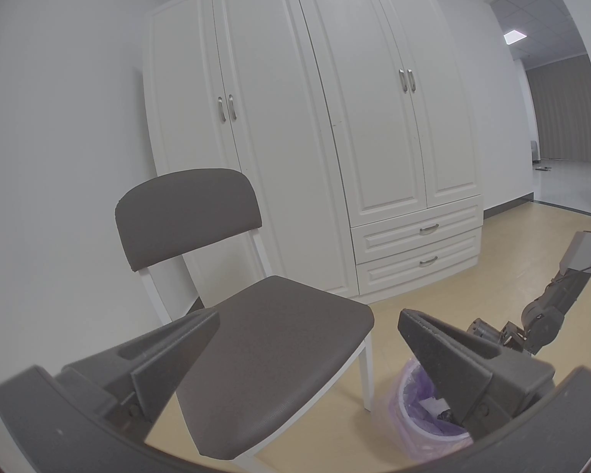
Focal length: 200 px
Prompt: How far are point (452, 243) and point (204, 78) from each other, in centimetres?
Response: 144.6 centimetres

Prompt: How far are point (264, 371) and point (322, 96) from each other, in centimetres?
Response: 88.8 centimetres

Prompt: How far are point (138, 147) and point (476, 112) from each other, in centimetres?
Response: 250.5 centimetres

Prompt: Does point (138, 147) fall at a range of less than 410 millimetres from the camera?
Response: no

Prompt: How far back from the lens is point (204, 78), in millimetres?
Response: 641 millimetres

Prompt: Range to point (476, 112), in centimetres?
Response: 109.2 centimetres

